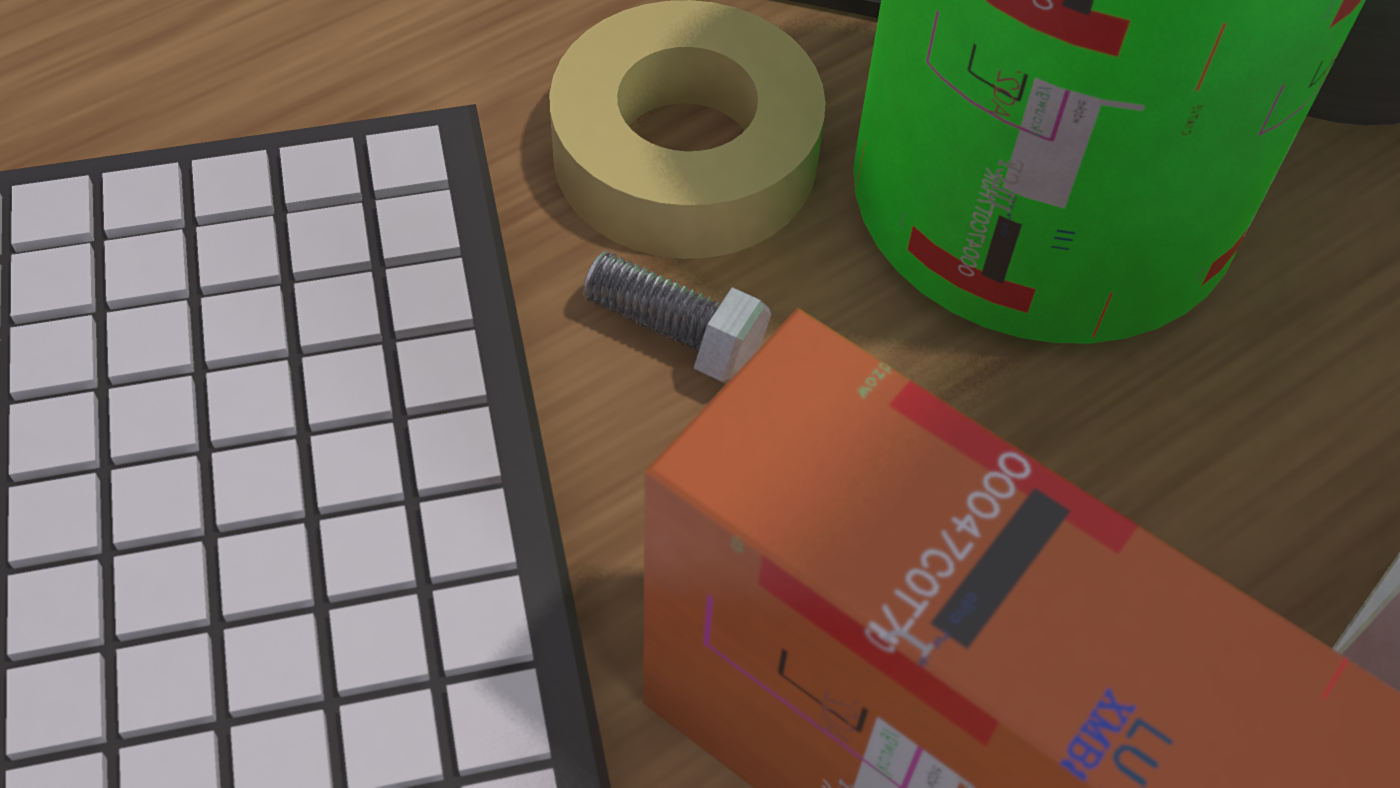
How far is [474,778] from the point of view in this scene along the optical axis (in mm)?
279

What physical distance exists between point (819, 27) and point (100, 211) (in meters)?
0.177

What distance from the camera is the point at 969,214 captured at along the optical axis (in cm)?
32.0

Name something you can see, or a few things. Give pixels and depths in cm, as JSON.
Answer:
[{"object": "bolt", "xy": [681, 313], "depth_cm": 33.5}]

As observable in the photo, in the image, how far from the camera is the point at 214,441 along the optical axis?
311mm

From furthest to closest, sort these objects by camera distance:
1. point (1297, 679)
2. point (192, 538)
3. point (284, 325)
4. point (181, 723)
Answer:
point (284, 325) → point (192, 538) → point (181, 723) → point (1297, 679)

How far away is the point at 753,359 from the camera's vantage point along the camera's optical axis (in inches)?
9.34

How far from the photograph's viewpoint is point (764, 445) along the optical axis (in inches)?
9.02

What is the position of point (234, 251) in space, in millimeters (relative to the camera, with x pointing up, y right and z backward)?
(30, -98, -336)

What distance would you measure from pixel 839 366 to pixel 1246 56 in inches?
3.83

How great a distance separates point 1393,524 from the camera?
1.078 feet

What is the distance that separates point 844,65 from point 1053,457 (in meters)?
0.118

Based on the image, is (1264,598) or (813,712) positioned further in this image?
(1264,598)

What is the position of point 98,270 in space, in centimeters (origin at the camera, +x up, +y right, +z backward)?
(2.6, -12.7, -33.6)

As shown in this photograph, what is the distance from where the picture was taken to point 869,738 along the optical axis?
241 millimetres

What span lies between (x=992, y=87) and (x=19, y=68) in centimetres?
23.8

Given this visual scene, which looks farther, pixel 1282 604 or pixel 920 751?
pixel 1282 604

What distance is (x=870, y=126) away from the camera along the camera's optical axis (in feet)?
1.122
